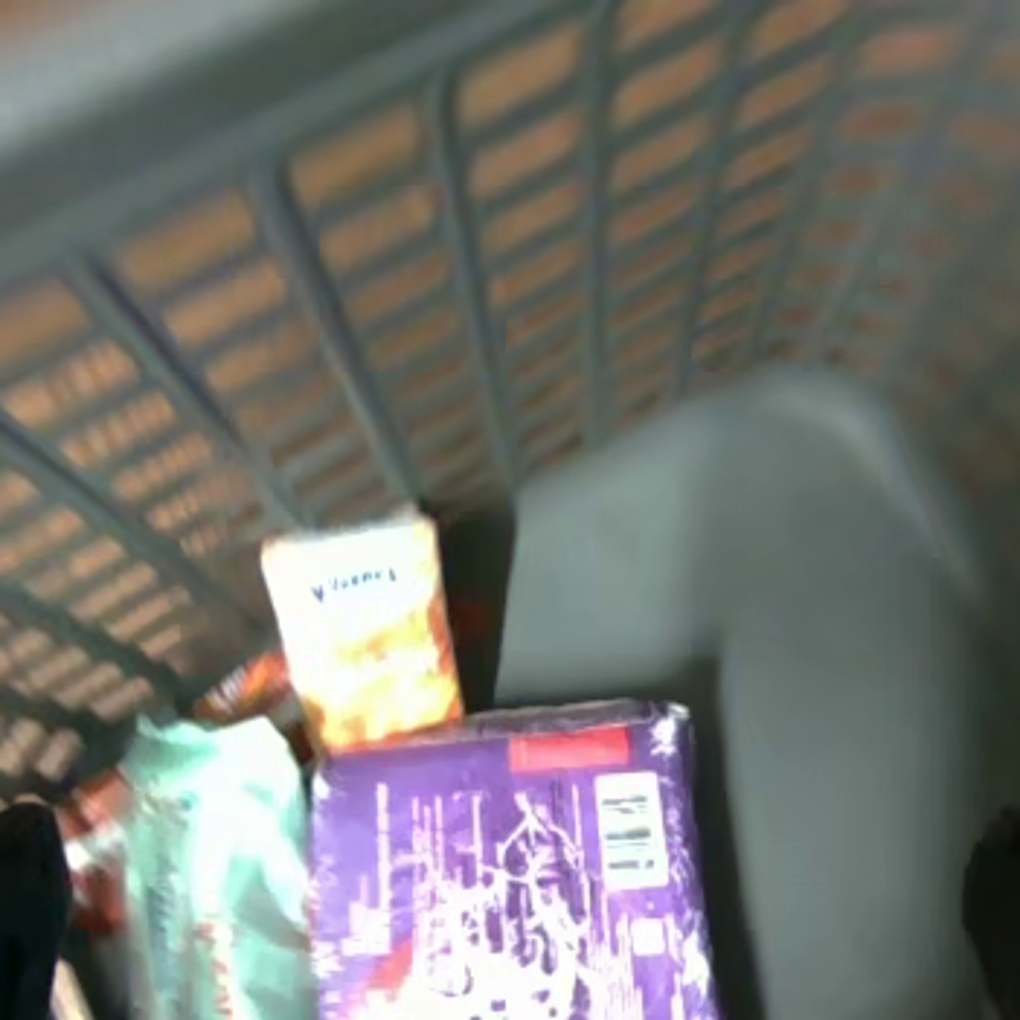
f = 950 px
From the point of view of a person staring straight into this camera, is the green pouch toward their right or left?
right
If the camera photo were rotated 360 degrees, which side of the purple packet at [504, 870] would the green pouch appear on: left or right?
left
